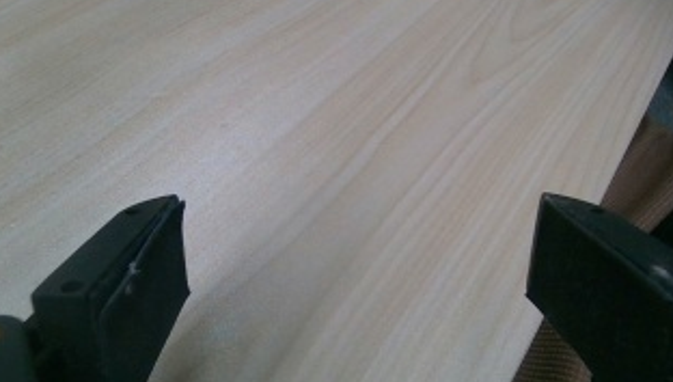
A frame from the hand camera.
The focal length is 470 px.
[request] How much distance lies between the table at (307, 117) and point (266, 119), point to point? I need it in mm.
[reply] 15 mm.
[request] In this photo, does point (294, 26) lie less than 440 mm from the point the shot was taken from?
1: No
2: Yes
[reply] 2
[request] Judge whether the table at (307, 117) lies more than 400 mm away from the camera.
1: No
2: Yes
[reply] 1
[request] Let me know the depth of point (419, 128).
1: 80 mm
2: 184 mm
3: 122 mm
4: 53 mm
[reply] 2
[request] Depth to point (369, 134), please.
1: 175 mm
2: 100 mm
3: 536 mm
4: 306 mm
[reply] 1
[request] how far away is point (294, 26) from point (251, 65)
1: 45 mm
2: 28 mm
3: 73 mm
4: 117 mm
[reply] 2
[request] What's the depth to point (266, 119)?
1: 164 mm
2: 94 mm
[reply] 1
